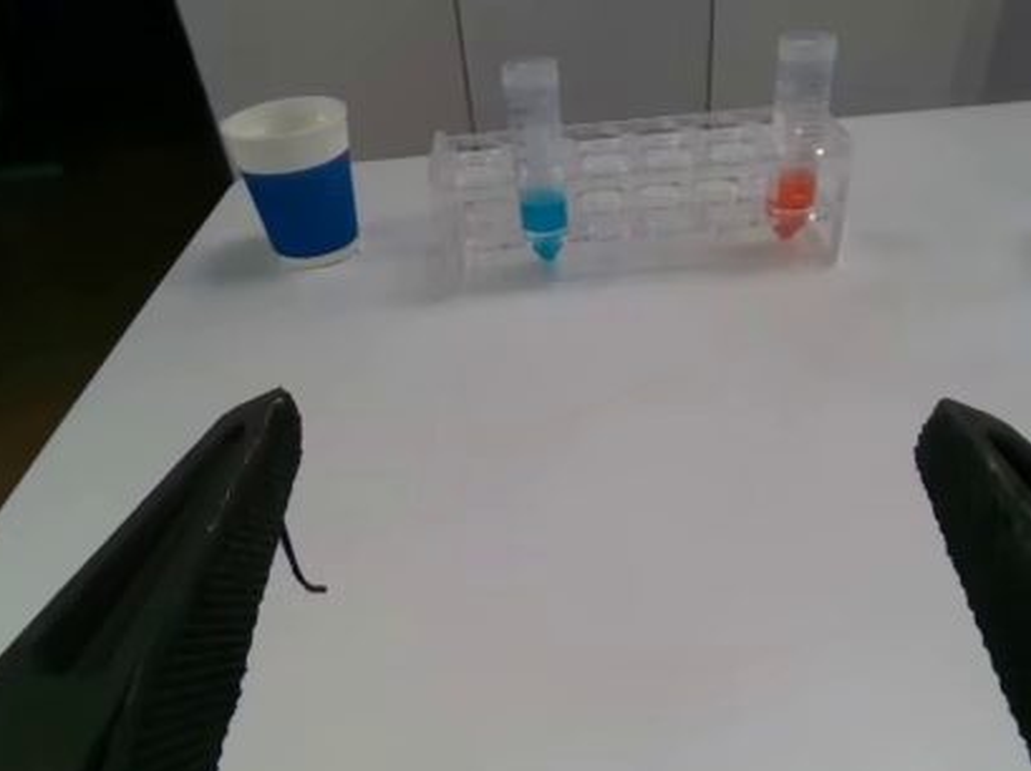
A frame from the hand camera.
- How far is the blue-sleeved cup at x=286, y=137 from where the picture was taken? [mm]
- I'd estimate 480 mm.
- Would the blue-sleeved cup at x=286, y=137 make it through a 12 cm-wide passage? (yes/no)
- Yes.
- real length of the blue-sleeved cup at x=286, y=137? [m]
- 0.109 m or so.
